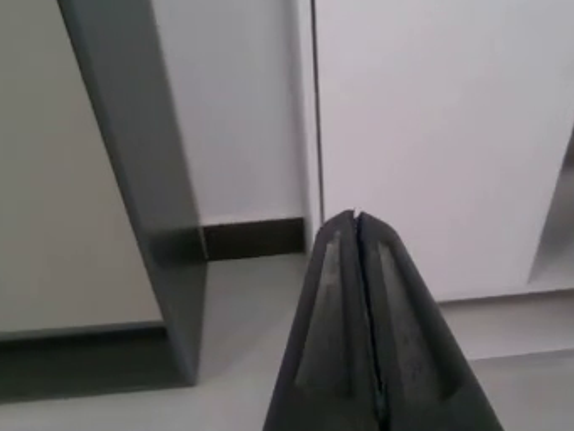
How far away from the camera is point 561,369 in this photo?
2.080 feet

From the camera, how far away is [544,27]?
394 mm

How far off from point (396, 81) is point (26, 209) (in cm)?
31.5

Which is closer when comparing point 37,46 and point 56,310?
point 37,46

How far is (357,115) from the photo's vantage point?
0.43 metres

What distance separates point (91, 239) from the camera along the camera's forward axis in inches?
19.19

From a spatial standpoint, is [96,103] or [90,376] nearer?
[96,103]

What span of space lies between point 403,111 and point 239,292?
1.341 feet

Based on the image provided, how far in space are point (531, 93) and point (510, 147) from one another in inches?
1.91

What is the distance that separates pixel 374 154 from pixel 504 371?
0.36m

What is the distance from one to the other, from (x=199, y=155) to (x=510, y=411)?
0.49 metres

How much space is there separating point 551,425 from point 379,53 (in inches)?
17.96

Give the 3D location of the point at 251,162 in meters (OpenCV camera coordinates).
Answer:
(-0.046, -0.069, 0.743)

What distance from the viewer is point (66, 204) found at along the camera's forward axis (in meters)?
0.46

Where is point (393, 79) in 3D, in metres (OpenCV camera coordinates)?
(0.079, -0.099, 0.411)

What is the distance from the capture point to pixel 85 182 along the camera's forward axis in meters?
0.45

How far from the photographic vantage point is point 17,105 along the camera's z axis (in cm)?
40.6

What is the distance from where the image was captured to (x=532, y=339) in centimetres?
63.6

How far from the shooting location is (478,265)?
54.0 cm

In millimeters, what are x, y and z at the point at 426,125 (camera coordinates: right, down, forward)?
(111, -70, 436)
